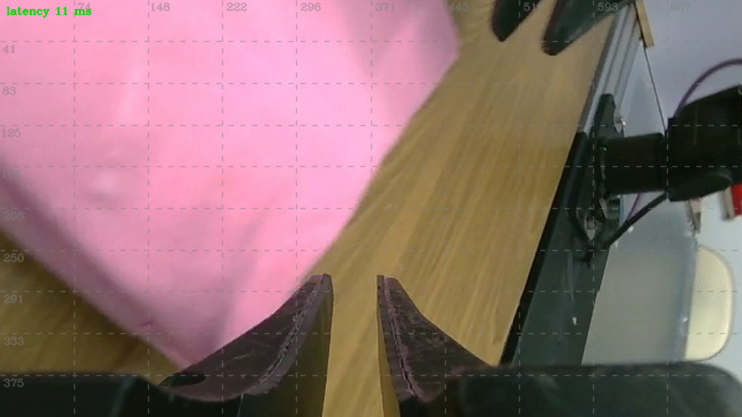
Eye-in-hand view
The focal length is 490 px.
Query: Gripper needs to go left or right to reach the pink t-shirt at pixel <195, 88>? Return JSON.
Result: {"value": "left"}
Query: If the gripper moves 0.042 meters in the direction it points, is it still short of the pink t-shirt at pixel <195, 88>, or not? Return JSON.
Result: {"value": true}
